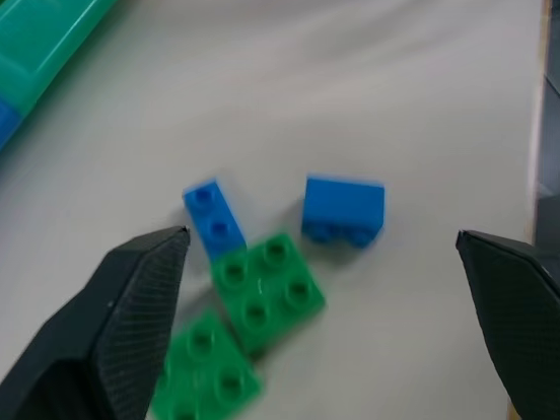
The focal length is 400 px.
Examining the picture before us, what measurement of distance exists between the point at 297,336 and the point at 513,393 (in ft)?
0.25

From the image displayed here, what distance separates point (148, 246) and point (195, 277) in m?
0.08

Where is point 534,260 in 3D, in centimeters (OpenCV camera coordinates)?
(4.7, 0.9, 7.2)

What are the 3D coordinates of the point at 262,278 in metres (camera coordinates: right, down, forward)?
(-0.006, 0.025, 0.148)

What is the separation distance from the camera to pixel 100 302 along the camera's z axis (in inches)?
2.51

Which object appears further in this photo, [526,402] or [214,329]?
[214,329]

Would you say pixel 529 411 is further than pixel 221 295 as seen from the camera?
No

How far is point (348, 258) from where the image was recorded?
0.507ft

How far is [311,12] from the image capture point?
0.22 m

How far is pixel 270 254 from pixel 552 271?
0.10m

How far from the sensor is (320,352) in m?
0.14

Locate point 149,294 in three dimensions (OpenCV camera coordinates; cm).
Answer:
(-2.4, 1.6, 7.4)

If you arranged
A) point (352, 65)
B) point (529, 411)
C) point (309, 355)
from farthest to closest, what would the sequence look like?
1. point (352, 65)
2. point (309, 355)
3. point (529, 411)

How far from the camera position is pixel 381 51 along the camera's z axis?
204 millimetres

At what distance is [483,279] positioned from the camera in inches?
3.48

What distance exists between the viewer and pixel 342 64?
202 mm

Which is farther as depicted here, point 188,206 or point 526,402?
point 188,206

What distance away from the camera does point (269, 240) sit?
0.504ft

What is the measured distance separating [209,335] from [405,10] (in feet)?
0.64

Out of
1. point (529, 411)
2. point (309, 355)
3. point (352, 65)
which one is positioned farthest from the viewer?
point (352, 65)

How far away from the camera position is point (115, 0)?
0.21m

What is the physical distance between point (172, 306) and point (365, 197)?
0.297 ft
